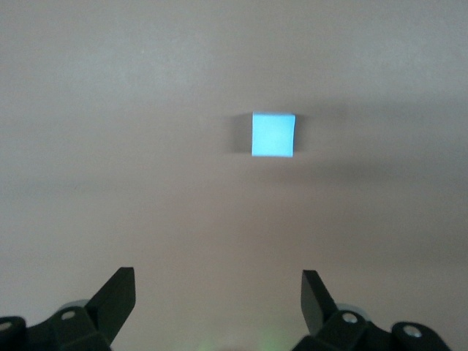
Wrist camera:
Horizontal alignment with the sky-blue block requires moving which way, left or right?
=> right
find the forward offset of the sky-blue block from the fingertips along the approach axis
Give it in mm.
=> 254 mm
